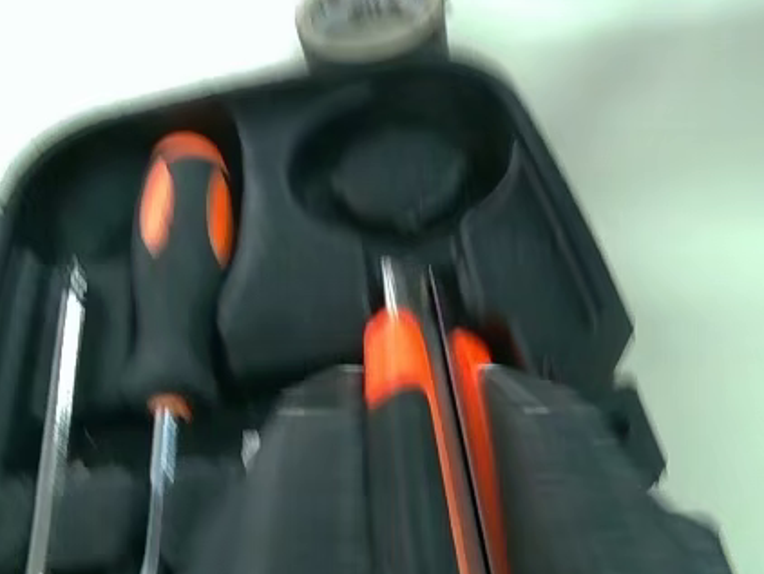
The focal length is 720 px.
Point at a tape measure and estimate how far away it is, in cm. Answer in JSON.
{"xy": [381, 11], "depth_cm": 23.3}
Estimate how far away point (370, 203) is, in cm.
17.4
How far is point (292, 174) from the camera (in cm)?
17.9
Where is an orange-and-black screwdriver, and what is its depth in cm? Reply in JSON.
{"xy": [183, 229], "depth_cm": 17.4}
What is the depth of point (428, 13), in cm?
23.1
